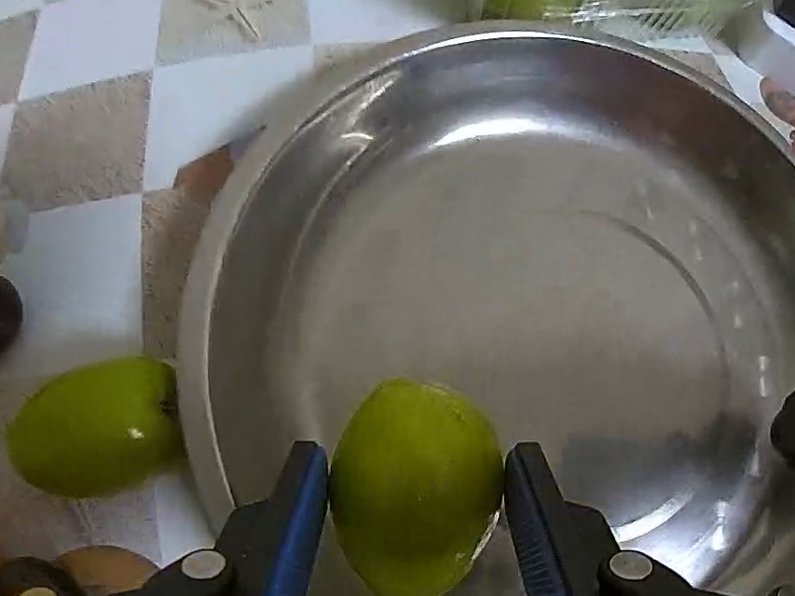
### How wide is the green fruit at pixel (417, 464) where the fingers would close on it? Reply in plain English.
About 38 millimetres, judging by the image.

### I'd like the distance from the camera to the plate. Reply in plain English.
Around 196 millimetres.

